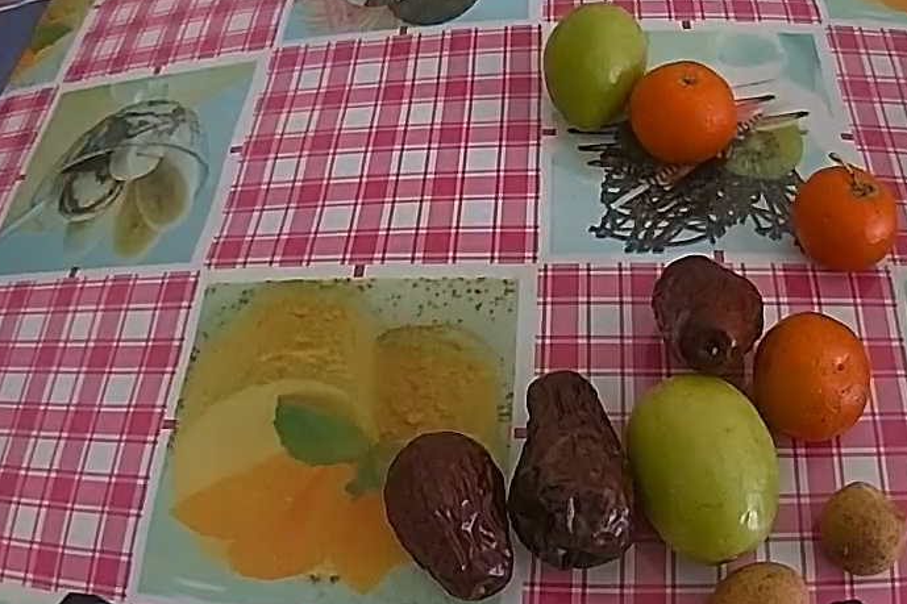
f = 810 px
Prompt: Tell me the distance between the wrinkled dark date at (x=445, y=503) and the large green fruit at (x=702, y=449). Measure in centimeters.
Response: 6.5 centimeters or so.

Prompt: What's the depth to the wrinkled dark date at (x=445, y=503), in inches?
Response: That's 7.9 inches.

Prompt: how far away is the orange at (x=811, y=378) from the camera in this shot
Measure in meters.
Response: Maybe 0.206 meters.

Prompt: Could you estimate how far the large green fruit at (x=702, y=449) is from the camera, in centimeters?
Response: It's roughly 19.3 centimeters from the lens.

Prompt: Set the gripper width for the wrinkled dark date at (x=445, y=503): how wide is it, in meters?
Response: About 0.030 meters.

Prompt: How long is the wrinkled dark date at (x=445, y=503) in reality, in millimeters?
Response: I'd guess 44 millimeters.

